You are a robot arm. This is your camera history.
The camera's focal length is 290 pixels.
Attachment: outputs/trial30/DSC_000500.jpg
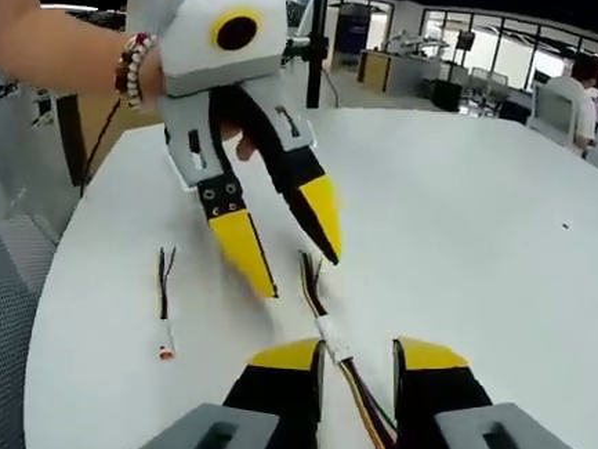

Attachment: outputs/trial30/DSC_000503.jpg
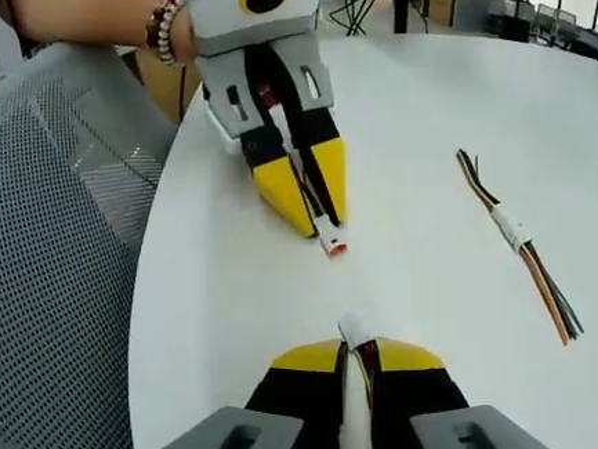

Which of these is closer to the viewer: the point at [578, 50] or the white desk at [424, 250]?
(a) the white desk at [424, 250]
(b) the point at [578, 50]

(a)

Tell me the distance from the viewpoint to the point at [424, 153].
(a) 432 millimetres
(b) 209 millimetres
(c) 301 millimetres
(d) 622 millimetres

(b)

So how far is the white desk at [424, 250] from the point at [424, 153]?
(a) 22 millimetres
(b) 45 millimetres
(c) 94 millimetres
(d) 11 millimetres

(c)

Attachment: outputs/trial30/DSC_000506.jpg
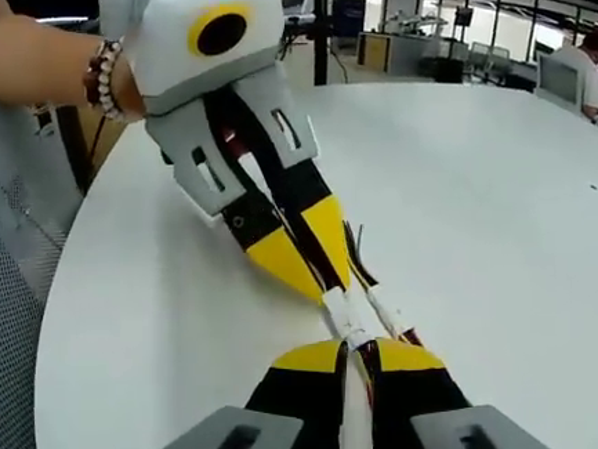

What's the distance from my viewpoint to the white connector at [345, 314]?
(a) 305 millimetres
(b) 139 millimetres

(b)

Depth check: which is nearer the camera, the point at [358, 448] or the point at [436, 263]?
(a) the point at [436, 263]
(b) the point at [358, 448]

(b)

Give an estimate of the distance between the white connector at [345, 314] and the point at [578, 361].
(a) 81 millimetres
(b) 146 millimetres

(b)

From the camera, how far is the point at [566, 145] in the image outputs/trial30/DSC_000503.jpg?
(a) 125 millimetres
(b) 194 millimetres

(b)

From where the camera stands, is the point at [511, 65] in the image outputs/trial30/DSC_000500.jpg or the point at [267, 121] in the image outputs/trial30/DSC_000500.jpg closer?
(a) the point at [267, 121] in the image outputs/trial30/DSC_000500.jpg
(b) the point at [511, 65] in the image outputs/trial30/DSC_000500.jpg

(a)

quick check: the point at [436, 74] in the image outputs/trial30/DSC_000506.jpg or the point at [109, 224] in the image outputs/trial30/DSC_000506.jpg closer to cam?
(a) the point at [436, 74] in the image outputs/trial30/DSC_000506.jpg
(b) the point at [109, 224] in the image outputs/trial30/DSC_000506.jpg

(b)

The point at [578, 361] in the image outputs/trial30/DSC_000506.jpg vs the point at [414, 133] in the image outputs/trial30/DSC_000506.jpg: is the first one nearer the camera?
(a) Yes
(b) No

(a)

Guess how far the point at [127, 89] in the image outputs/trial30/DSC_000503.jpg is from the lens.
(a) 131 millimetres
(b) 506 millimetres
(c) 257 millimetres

(c)

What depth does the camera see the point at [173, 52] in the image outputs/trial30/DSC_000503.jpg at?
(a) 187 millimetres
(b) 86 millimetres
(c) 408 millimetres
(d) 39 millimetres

(a)

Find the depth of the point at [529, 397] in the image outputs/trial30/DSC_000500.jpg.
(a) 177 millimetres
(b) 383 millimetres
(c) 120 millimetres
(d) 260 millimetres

(c)

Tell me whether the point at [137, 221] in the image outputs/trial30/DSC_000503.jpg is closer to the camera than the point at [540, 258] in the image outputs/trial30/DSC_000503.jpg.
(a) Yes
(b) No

(b)

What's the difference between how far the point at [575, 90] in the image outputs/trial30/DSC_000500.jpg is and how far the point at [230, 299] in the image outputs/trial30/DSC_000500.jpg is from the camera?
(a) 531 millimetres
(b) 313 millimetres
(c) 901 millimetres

(c)

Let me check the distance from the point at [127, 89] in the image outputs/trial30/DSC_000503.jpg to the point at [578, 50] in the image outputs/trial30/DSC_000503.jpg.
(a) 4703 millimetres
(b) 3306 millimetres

(a)

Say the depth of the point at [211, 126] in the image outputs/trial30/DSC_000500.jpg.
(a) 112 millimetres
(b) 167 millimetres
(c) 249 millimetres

(b)

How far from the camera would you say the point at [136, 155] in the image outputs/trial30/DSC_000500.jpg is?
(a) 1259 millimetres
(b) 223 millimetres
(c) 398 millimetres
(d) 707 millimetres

(c)

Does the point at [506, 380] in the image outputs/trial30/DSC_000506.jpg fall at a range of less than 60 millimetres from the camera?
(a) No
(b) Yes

(a)

